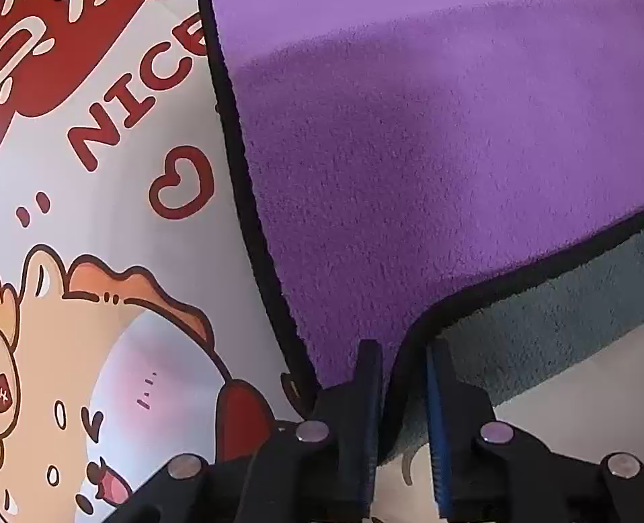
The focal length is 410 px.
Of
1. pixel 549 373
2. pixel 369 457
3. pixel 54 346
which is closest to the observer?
pixel 369 457

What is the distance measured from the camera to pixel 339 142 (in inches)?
6.08

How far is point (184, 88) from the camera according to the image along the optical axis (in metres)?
0.169

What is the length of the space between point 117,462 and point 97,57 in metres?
0.195

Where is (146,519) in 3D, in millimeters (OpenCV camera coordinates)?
(-34, 47, 61)

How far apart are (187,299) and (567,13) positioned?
0.755 feet

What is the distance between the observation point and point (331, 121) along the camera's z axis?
156 millimetres

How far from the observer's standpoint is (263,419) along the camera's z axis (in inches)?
5.61

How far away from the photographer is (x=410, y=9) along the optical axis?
0.165 m

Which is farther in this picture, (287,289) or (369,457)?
(287,289)

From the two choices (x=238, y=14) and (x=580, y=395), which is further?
(x=238, y=14)

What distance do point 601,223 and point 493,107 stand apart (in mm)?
67

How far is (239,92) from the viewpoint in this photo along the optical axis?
0.162 meters

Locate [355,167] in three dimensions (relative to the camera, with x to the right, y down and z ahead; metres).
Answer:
(0.012, -0.035, 0.152)

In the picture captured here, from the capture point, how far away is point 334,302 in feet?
0.472

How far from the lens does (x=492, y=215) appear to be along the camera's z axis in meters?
0.145

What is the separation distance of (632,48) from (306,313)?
0.219 metres

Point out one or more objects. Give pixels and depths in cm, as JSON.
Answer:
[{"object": "purple towel", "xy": [452, 76], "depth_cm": 15.7}]
